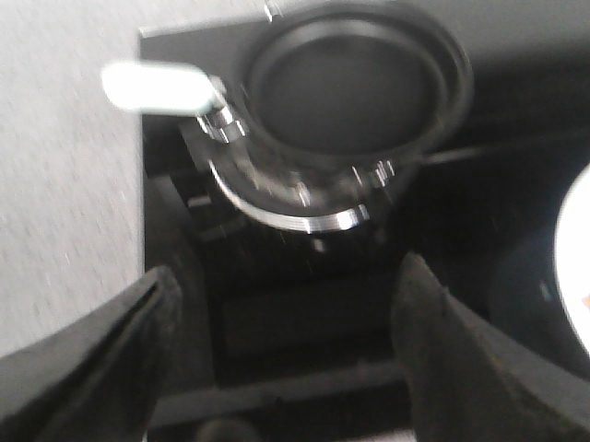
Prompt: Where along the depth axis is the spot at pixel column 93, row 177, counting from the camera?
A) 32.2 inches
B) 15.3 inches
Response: B

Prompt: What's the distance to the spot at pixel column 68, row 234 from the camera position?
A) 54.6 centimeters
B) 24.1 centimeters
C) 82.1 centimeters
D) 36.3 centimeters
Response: D

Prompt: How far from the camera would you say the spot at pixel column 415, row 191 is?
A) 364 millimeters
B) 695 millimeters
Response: A

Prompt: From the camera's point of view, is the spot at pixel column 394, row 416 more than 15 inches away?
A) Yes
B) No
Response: B

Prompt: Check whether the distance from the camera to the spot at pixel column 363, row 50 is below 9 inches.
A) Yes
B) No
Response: B

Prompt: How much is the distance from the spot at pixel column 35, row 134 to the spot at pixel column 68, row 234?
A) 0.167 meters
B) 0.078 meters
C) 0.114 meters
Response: C

